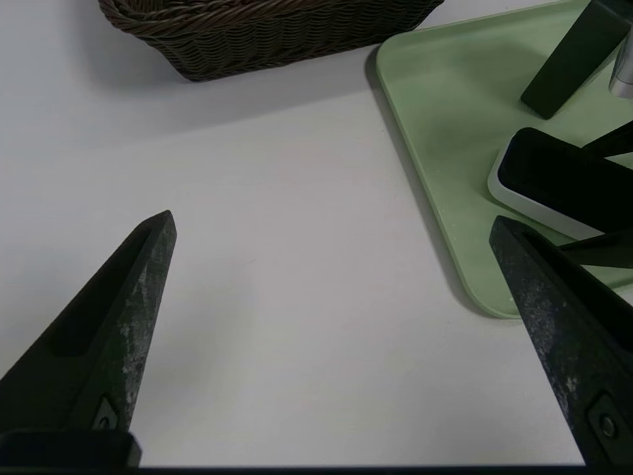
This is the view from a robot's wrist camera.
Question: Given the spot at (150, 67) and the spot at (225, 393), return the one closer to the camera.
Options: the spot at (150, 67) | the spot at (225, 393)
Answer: the spot at (225, 393)

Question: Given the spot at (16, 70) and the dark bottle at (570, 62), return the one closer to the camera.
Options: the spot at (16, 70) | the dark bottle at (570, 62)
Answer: the dark bottle at (570, 62)

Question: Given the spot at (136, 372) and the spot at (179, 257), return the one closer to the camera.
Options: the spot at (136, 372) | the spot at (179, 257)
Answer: the spot at (136, 372)

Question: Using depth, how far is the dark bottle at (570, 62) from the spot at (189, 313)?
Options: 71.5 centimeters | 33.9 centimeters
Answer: 33.9 centimeters

